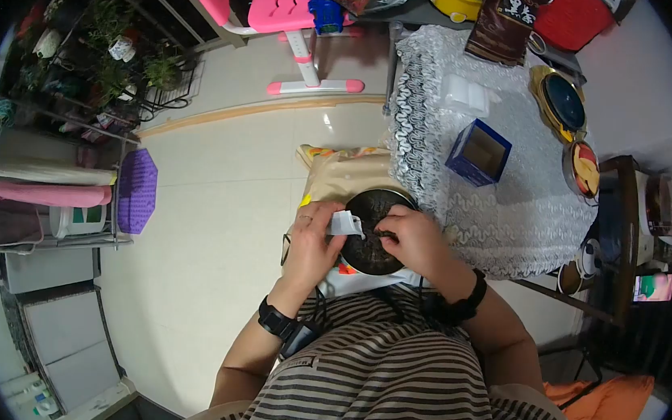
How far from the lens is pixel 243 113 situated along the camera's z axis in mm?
981

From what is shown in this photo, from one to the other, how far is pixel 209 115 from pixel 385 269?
1037 mm

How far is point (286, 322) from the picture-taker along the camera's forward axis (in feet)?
1.102

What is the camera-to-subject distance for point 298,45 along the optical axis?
0.639 m

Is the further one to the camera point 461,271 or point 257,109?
point 257,109

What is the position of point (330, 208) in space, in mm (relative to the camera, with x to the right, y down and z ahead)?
(-8, -2, 363)

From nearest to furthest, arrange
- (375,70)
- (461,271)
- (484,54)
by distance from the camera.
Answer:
(461,271), (484,54), (375,70)

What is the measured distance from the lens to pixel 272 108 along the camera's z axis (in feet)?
3.216

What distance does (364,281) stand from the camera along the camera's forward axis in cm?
43.9

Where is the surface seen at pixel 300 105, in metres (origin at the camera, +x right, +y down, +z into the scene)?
(-0.152, -0.446, 0.984)

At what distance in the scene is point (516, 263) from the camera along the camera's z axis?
0.373 m

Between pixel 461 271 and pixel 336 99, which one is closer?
pixel 461 271

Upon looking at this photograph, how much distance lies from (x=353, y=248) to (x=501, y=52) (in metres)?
0.516

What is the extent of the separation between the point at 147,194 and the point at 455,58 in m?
1.500

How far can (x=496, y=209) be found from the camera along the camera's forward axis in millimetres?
394

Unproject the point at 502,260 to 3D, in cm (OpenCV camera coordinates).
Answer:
(30.7, 8.9, 37.5)

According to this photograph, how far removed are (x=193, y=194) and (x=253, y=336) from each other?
953 millimetres

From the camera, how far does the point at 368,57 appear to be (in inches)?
36.52

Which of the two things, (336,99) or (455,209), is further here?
(336,99)

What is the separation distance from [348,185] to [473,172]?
0.228 m

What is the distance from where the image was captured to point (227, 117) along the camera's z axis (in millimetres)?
990

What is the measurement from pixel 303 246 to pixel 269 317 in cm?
12.0

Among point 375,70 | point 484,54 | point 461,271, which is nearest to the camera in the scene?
point 461,271
